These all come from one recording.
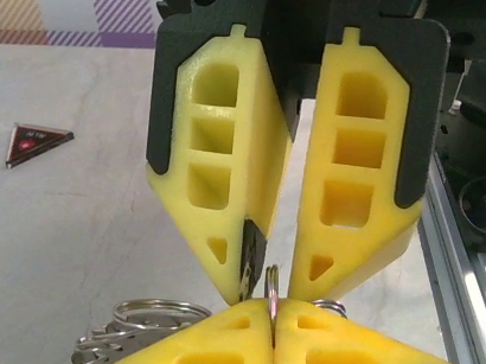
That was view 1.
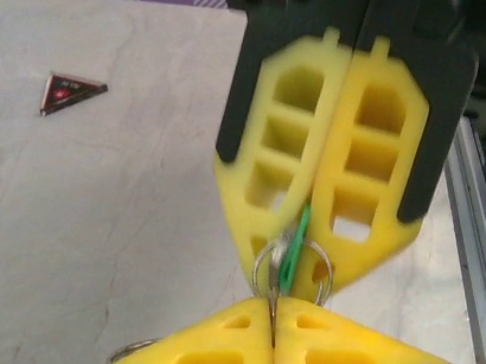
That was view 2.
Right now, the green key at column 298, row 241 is 1.9 cm from the gripper tips.
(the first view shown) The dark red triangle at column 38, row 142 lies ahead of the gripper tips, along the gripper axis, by 35.5 cm.
